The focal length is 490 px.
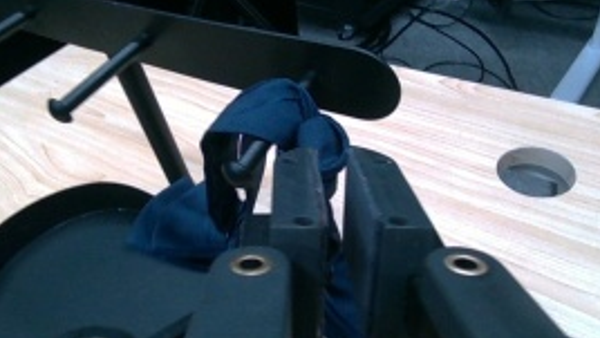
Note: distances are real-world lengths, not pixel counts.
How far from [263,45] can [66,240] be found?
0.282m

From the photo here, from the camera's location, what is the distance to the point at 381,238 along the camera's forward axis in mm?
79

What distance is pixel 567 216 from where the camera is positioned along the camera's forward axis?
0.306 metres

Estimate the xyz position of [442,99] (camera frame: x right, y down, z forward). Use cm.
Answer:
(11.8, -5.8, 40.8)

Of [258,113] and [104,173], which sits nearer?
[258,113]

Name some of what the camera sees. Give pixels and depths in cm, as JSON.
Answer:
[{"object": "blue cloth", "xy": [265, 128], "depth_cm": 10.7}]

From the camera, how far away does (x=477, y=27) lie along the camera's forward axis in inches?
63.96

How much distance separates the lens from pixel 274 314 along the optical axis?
0.061 m

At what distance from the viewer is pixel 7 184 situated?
0.419 metres

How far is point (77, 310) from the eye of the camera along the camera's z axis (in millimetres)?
309

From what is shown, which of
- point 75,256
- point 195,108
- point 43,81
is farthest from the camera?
point 43,81

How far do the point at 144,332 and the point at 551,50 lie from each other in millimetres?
1525

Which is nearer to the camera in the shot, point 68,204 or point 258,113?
point 258,113

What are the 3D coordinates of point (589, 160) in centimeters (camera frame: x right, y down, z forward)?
(19.8, -0.6, 33.5)

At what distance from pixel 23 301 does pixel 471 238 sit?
0.296 metres

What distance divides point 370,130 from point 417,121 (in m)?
0.038

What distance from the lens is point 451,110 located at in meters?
0.395

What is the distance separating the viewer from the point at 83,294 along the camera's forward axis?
1.040 feet
